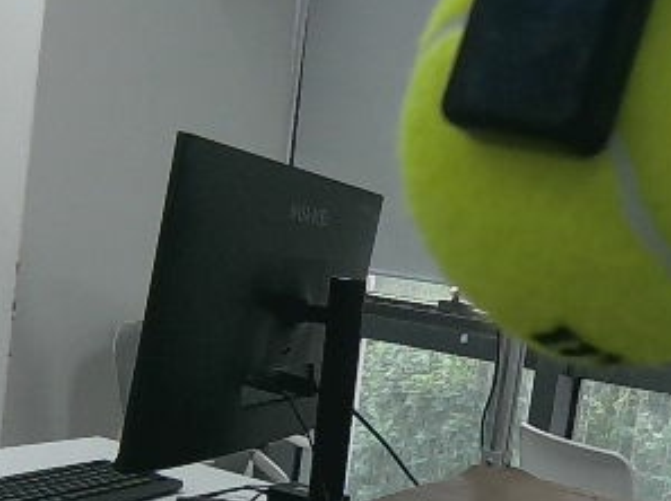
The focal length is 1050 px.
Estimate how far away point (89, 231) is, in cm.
232.3
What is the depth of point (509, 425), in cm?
138.8
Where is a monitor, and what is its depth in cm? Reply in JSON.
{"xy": [247, 364], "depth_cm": 112.1}
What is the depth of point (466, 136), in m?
0.137
